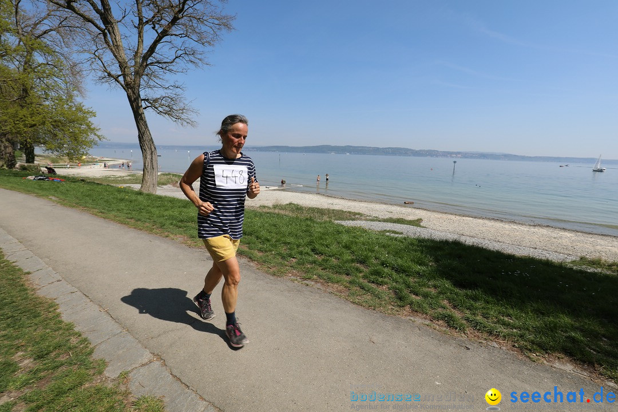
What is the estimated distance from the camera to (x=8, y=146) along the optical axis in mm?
21672

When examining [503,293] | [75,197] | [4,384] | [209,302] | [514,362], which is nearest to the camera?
[4,384]

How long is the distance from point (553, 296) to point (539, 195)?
41598mm

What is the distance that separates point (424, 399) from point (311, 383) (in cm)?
89

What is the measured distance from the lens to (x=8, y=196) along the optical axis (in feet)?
34.5

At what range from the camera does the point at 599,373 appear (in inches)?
105

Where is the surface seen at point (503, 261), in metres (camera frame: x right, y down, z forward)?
(3.63, 1.04, 5.58)

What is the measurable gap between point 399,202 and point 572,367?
26.0m

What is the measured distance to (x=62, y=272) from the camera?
443cm

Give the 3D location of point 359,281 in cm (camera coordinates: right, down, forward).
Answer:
(75, 113, 446)

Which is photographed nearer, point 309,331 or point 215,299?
point 309,331

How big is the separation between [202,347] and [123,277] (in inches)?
90.2

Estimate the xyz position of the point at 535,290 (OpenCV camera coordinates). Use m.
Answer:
(3.23, 1.21, 4.27)

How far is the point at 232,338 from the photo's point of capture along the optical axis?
2.91 metres

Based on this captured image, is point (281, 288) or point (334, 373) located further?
point (281, 288)

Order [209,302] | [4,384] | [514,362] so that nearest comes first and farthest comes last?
[4,384], [514,362], [209,302]

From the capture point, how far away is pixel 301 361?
8.85ft

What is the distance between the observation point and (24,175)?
58.8ft

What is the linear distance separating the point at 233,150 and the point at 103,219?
6.96 meters

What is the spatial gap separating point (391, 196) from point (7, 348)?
32051 mm

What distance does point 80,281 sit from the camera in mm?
4152

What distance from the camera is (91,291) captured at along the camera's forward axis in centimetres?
387
